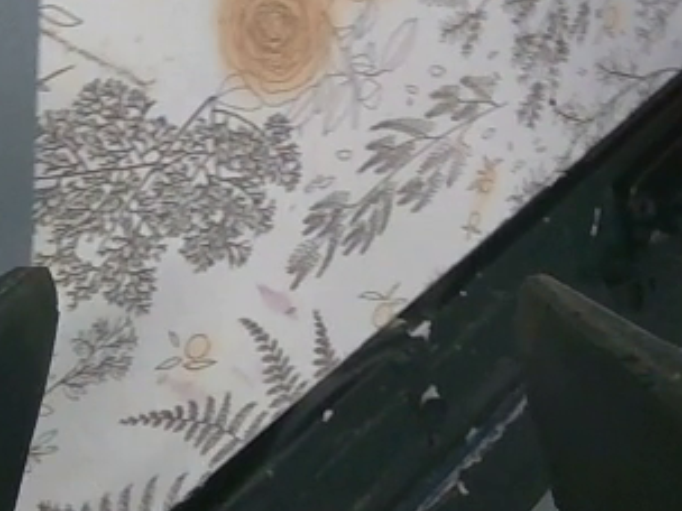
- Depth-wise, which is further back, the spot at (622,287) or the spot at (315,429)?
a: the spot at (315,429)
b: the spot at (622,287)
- b: the spot at (622,287)
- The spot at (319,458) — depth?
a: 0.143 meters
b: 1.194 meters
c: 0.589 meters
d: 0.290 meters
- d: 0.290 meters
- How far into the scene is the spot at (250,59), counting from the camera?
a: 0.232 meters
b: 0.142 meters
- a: 0.232 meters
